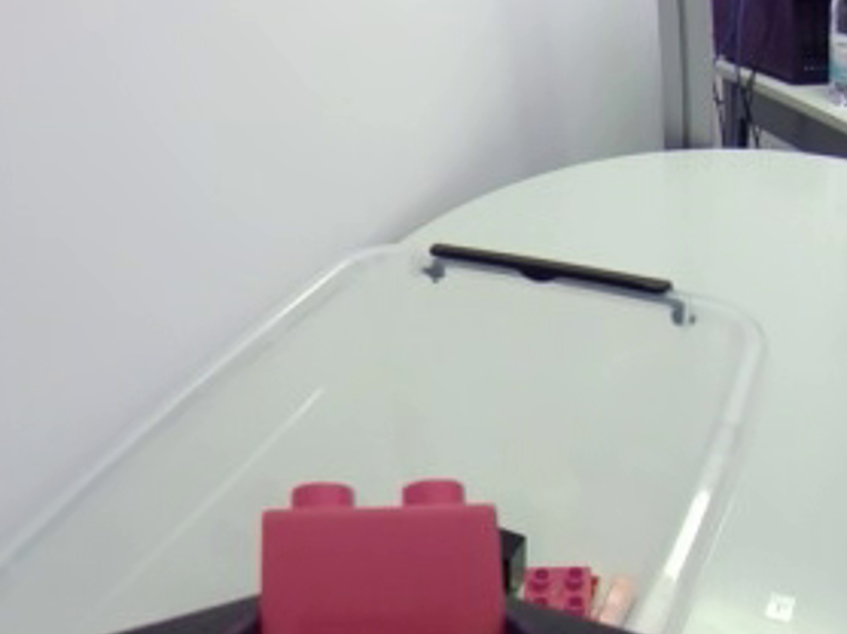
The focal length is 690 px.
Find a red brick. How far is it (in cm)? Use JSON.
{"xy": [385, 565], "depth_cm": 8.5}
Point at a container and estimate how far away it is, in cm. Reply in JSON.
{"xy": [345, 385], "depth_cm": 30.8}
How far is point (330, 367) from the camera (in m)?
0.30
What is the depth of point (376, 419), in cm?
32.7
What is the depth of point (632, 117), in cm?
117.2
